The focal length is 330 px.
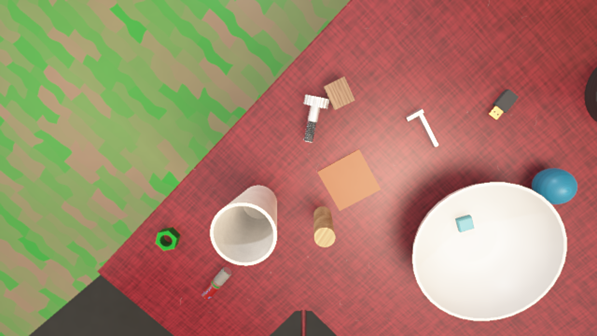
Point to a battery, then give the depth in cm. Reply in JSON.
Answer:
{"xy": [216, 283], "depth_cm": 44.4}

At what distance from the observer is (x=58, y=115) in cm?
119.3

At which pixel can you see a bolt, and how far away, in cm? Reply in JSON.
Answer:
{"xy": [313, 114], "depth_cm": 38.5}

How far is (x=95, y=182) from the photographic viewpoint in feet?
4.075

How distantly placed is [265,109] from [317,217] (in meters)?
0.146

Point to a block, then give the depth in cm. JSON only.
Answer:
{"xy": [339, 93], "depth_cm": 38.1}

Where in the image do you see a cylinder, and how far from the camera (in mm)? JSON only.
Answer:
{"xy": [324, 227], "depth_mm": 363}

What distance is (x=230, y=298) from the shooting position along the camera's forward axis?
46.4 cm

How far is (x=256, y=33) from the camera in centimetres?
110.7

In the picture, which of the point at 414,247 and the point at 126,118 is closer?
the point at 414,247

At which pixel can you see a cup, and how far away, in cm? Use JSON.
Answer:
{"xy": [246, 227], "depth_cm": 40.6}

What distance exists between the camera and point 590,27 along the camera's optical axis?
14.68 inches

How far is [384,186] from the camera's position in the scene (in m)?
0.421

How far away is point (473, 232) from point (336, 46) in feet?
0.958

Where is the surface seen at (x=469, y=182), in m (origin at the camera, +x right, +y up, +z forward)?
(0.215, -0.018, 0.416)

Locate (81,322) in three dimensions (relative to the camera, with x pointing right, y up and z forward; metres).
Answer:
(-0.376, -0.268, 0.574)

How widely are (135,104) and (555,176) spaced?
3.947ft

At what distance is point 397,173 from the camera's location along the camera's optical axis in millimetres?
417

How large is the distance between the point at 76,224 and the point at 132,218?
0.226 m

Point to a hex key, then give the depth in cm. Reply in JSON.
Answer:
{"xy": [424, 125], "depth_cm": 39.6}

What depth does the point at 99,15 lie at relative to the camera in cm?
111.4

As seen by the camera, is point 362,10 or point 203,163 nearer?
point 362,10

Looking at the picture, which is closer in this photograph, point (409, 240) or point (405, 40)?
point (405, 40)
